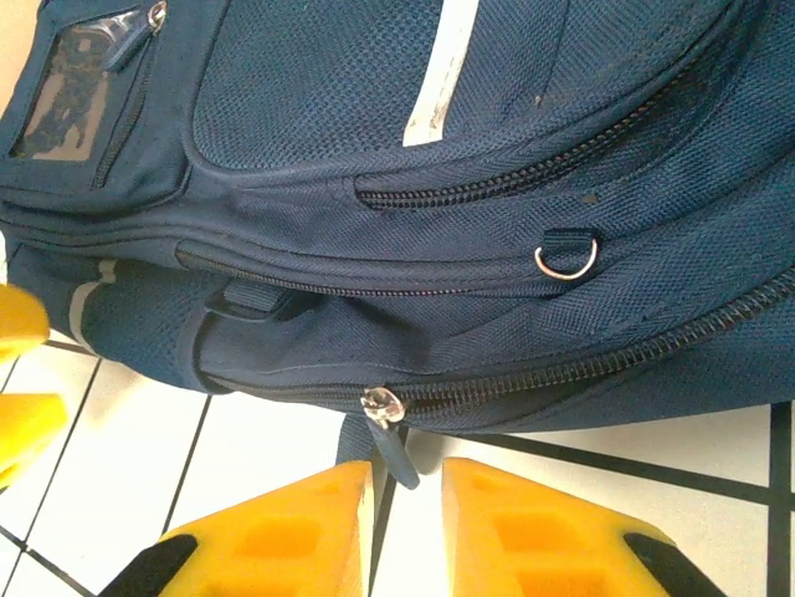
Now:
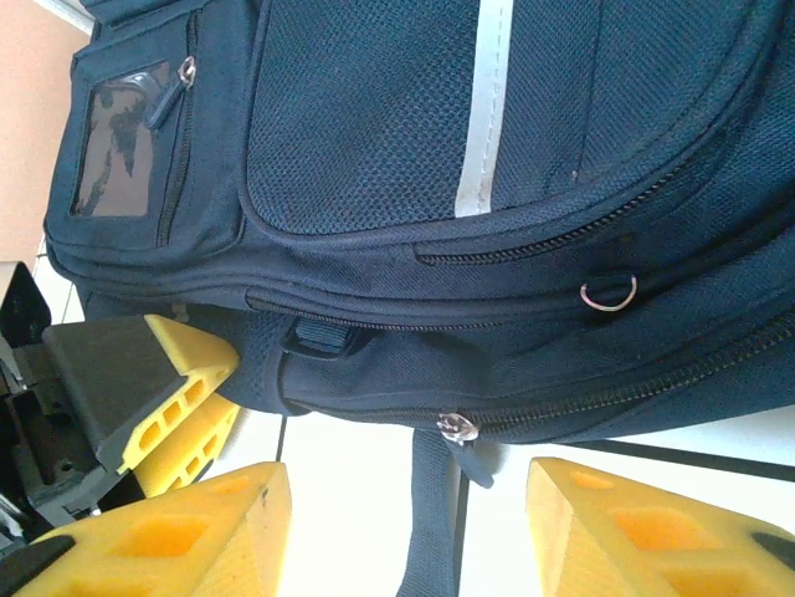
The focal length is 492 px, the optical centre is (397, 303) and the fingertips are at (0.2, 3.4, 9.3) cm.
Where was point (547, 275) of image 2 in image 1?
[500, 234]
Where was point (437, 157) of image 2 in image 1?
[393, 86]
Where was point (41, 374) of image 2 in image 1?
out of view
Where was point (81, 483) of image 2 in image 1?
out of view
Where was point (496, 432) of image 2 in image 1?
[425, 412]
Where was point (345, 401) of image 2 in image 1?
[266, 375]
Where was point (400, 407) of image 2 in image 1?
[324, 383]
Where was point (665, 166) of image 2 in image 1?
[638, 88]
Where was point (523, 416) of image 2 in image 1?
[456, 394]
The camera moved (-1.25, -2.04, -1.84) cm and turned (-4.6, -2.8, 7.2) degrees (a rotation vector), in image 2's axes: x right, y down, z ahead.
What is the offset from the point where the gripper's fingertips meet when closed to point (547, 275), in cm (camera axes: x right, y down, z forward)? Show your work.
In image 1: (500, 234)
Lens distortion: small
Without the rotation = (500, 234) rotated by (4.6, 2.8, -7.2) degrees = (515, 178)
Shift in y = 178 − 275 = -97 px
Pixels from centre = 178 − 303 = -125 px
Depth = (focal length × move down − pixels from centre × move ahead) ÷ shift = (492 × (-2.04) − (-125) × (-1.84)) ÷ (-97) = (-1003.68 − 230) ÷ (-97) = -1233.68 ÷ (-97) = 12.7 cm
Right of the camera = (x − centre x) × depth ÷ focal length = (547 − 397) × 12.7 ÷ 492 = 3.9 cm
Down from the camera = (y − centre y) × depth ÷ focal length = (275 − 303) × 12.7 ÷ 492 = -0.7 cm
From the fingertips = (right, down, depth) − fingertips = (3.9, -0.7, 12.7) − (0.2, 3.4, 9.3) = (3.7, -4.1, 3.4) cm
Between the fingers? no
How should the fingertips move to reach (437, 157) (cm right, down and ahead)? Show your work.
In image 1: (393, 86)
Lens distortion: small
Without the rotation = (393, 86) rotated by (4.6, 2.8, -7.2) degrees = (387, 38)
Shift in y = 38 − 157 = -119 px
Pixels from centre = 38 − 303 = -265 px
Depth = (focal length × move down − pixels from centre × move ahead) ÷ shift = (492 × (-2.04) − (-265) × (-1.84)) ÷ (-119) = (-1003.68 − 487.6) ÷ (-119) = -1491.28 ÷ (-119) = 12.5 cm
Right of the camera = (x − centre x) × depth ÷ focal length = (437 − 397) × 12.5 ÷ 492 = 1.0 cm
Down from the camera = (y − centre y) × depth ÷ focal length = (157 − 303) × 12.5 ÷ 492 = -3.7 cm
From the fingertips = (right, down, depth) − fingertips = (1.0, -3.7, 12.5) − (0.2, 3.4, 9.3) = (0.8, -7.1, 3.2) cm
Between the fingers? no
